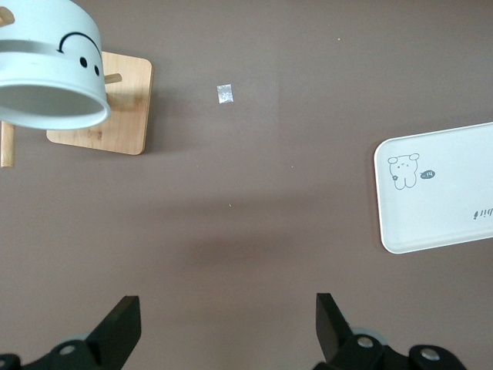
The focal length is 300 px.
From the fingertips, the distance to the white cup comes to 8.2 inches.
